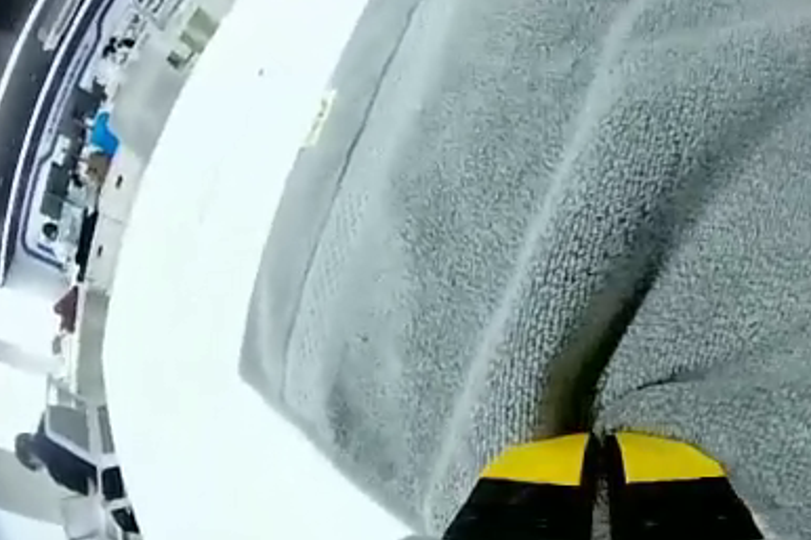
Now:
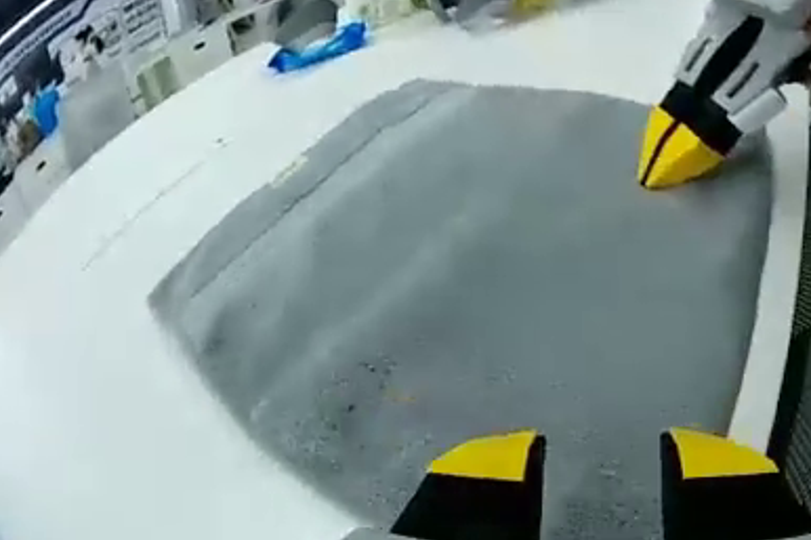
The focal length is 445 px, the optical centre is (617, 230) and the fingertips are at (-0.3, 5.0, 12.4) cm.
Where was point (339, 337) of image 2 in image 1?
[489, 347]
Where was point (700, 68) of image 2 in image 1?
out of view
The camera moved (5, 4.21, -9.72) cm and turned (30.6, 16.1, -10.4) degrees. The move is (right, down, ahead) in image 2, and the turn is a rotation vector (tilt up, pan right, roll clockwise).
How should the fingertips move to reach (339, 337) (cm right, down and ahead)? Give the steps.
Same point in image 1: (489, 347)
Lens distortion: noticeable, but triangulation still works here
Without the rotation = (489, 347) rotated by (-30.6, -16.1, 10.4) degrees = (184, 678)
Disparity in y = 678 - 337 = 341 px
Pixels from centre = 678 - 230 = 448 px
Depth = (focal length × move down - pixels from centre × move ahead) / disparity = (445 × 4.21 - 448 × (-9.72)) / 341 = (1873.45 - (-4354.56)) / 341 = 6228.01 / 341 = 18.3 cm
Right of the camera ≈ -13.7 cm
Down from the camera ≈ 5.2 cm
Offset = (right, down, depth) - fingertips = (-13.7, 5.2, 18.3) - (-0.3, 5.0, 12.4) = (-13.4, 0.2, 5.9) cm
Would the fingertips close on that exact spot? no
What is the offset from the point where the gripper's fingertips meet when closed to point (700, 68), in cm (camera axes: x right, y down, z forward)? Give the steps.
Same point in image 1: out of view, so can't triangulate
Depth by eye ≈ 25.7 cm
Right of the camera ≈ 5.1 cm
Down from the camera ≈ -10.0 cm
Offset = (right, down, depth) - fingertips = (5.1, -10.0, 25.7) - (-0.3, 5.0, 12.4) = (5.4, -15.0, 13.3) cm
Would the fingertips close on that exact spot? no
